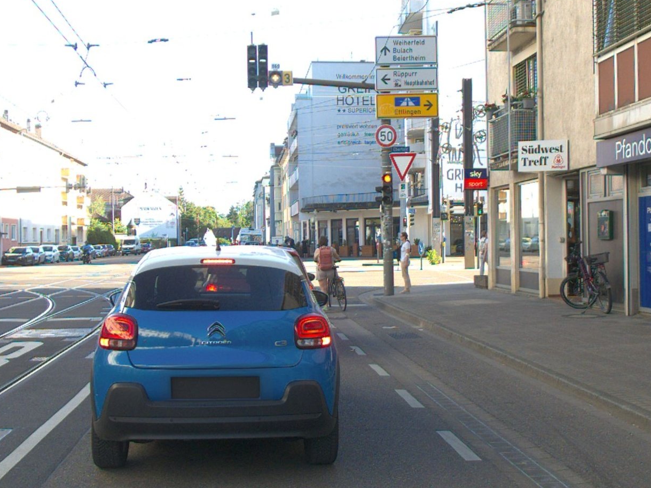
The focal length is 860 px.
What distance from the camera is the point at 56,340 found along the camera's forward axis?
13453 mm

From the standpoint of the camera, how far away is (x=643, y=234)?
48.4ft

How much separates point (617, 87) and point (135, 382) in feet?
35.8

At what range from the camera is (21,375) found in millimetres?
9961

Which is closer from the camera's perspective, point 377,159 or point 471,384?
point 471,384

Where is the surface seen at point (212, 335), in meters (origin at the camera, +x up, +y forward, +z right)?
(-0.56, 5.50, -0.72)

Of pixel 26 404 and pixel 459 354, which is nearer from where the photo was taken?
pixel 26 404

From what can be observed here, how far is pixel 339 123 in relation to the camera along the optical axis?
74190mm

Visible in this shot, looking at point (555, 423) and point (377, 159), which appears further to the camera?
point (377, 159)

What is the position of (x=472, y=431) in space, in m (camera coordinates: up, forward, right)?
(-1.49, 7.24, 1.23)

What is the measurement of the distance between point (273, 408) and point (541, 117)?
15.0m

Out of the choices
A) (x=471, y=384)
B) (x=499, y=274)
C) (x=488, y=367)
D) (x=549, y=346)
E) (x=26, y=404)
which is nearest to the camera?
(x=26, y=404)

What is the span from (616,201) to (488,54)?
28.1 ft

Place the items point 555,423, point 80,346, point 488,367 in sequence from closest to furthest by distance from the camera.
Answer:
1. point 555,423
2. point 488,367
3. point 80,346

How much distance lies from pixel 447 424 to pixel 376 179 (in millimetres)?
67556

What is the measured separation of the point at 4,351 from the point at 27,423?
5.06 m

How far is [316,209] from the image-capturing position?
63118 millimetres

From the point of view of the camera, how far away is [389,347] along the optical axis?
12973 mm

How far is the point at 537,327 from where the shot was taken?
44.2 feet

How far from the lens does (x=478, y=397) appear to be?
8.78 meters

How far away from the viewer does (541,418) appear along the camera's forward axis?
7559mm

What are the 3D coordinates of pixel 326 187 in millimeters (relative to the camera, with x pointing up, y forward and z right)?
(4616, 74029, 83)

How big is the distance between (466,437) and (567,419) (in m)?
1.06
